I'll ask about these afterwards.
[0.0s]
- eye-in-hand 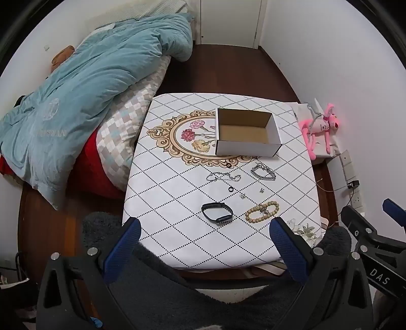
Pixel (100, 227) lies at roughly 289 mm from the camera.
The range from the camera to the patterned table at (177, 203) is 381 mm.
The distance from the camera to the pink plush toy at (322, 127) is 728 mm.
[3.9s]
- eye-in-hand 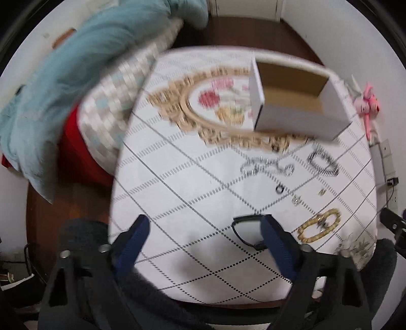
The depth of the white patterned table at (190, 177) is 240 mm.
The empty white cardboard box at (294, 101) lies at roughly 258 mm from the camera.
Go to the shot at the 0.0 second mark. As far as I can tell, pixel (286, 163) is 429 mm from the camera.
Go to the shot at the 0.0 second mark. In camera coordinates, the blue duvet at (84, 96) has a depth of 331 mm.
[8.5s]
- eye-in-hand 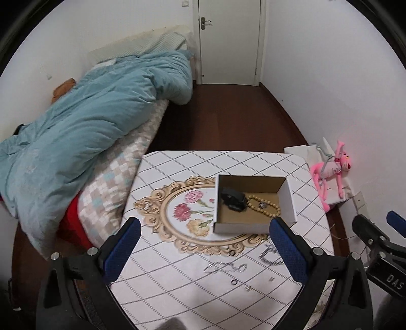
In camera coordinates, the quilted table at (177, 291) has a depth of 253 mm.
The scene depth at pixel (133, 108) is 471 mm.
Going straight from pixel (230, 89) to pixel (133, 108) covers 1773 mm.
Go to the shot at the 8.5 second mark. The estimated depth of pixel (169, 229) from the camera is 346 mm.
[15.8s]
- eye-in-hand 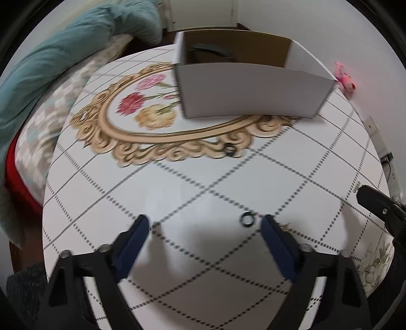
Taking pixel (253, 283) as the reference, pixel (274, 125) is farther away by 60 mm.
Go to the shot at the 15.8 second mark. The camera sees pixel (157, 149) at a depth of 156 mm.
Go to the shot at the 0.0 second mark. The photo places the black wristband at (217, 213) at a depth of 372 mm.
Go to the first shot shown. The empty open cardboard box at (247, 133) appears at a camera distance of 468 mm.
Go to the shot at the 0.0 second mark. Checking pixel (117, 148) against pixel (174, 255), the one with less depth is pixel (174, 255).
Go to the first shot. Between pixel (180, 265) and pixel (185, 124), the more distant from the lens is pixel (185, 124).
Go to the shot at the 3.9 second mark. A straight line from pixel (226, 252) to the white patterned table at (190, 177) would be 126 mm long.
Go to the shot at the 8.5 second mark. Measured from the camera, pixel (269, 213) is 355 mm away.
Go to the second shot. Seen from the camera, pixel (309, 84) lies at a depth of 239 mm.
